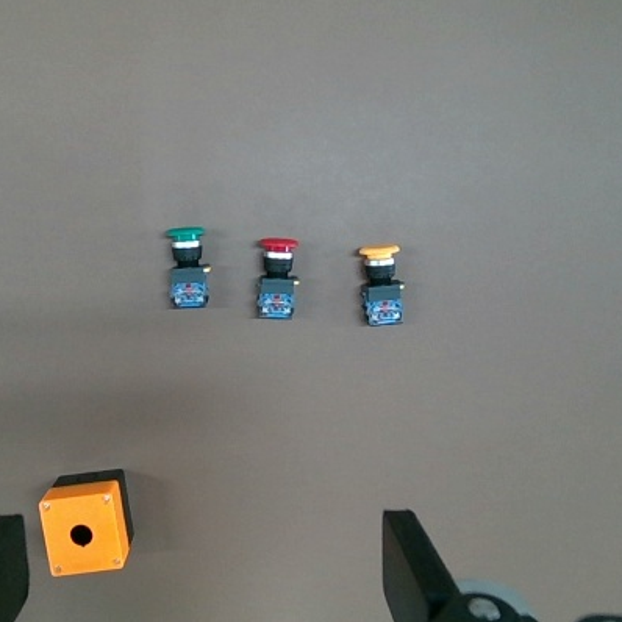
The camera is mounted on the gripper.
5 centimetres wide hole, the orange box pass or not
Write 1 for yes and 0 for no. 0
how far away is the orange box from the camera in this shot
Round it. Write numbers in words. fifty-nine centimetres
